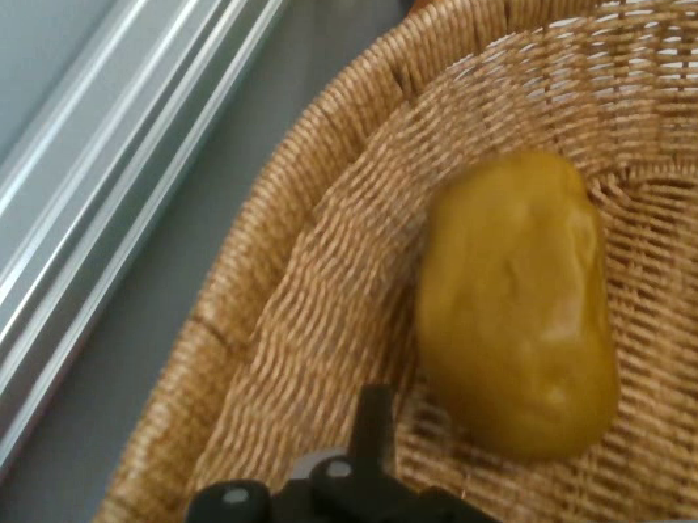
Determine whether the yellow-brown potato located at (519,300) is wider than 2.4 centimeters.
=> yes
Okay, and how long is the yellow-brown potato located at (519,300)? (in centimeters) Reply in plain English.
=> Tip to tip, the yellow-brown potato located at (519,300) measures about 8.8 centimeters.
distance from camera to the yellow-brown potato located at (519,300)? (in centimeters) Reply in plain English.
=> The distance from the camera to the yellow-brown potato located at (519,300) is 21.3 centimeters.
